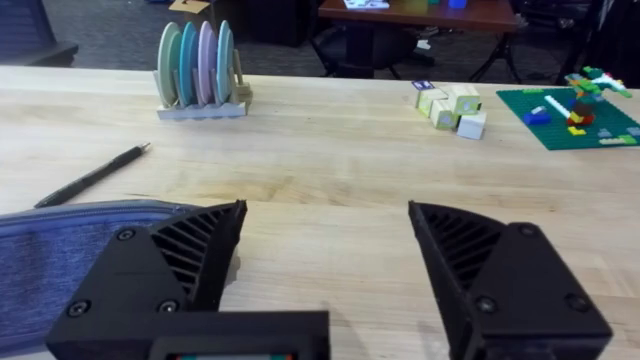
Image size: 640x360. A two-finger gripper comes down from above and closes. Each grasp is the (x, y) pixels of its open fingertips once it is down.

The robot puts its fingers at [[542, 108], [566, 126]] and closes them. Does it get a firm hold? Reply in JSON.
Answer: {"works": false, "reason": "misses"}

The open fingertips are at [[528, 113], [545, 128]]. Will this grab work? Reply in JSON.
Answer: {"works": true}

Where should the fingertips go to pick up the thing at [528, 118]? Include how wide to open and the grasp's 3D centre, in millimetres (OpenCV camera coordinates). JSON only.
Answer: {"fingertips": [[521, 112], [540, 129]], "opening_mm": 46, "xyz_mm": [296, -78, 525]}

